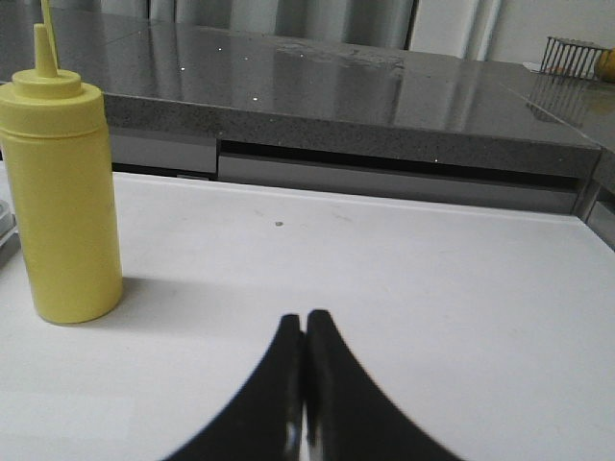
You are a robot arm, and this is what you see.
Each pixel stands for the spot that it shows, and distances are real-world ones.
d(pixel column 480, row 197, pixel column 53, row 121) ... 20 inches
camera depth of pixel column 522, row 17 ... 42 inches
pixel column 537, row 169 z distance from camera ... 23 inches
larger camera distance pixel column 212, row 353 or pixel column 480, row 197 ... pixel column 480, row 197
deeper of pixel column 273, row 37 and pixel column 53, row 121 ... pixel column 273, row 37
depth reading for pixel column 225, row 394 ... 12 inches
